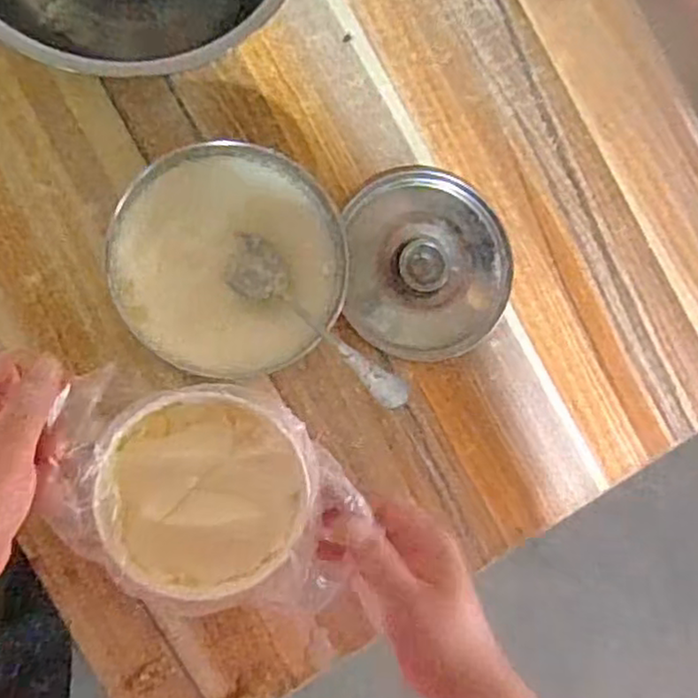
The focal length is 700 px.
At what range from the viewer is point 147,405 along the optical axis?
391 mm

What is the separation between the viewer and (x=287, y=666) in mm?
469

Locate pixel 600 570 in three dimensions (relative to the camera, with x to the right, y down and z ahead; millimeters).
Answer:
(444, 393, 1246)

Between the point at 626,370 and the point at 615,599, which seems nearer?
the point at 626,370

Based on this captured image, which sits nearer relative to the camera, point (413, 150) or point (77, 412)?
point (77, 412)

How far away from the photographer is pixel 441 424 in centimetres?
50.2

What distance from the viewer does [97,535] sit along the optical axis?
0.371 meters

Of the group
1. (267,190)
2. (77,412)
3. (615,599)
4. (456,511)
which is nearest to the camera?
(77,412)

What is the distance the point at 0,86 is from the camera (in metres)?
0.460

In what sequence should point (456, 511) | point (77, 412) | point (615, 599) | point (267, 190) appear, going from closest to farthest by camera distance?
point (77, 412), point (267, 190), point (456, 511), point (615, 599)

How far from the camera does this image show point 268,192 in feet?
1.450

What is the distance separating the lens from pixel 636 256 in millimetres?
548

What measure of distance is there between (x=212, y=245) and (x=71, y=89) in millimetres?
155

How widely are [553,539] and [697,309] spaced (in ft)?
2.659

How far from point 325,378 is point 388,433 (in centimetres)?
6.0

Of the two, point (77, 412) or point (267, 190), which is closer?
point (77, 412)

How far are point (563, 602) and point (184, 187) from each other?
1.107 meters

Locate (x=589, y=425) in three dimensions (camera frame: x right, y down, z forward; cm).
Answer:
(18.0, 5.7, 52.9)

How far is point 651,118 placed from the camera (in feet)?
1.823

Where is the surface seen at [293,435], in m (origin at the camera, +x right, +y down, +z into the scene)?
(-0.033, 0.051, 0.403)

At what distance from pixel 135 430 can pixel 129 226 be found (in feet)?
0.399

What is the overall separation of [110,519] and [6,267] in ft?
0.634

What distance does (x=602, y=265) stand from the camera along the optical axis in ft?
1.766
